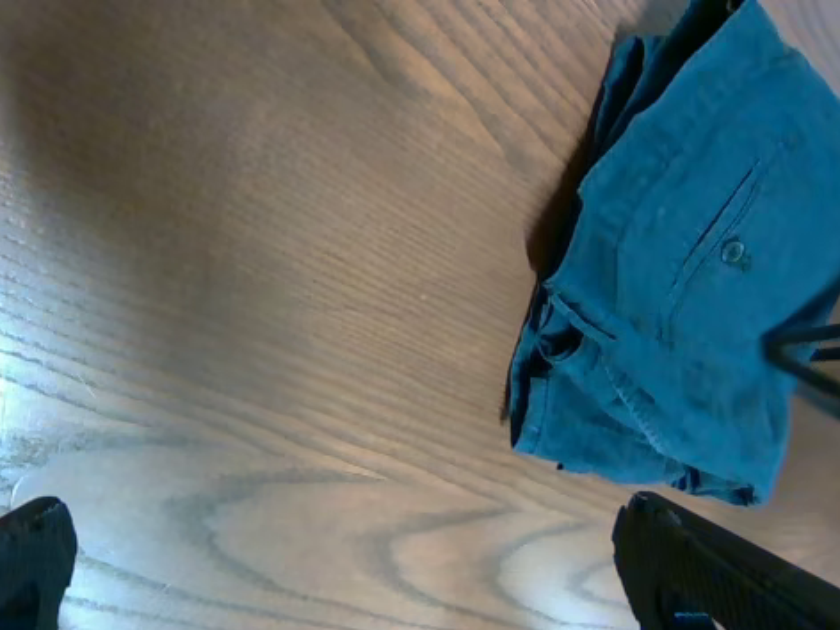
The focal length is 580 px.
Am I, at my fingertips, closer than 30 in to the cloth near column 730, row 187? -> Yes
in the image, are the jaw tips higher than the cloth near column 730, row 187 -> No
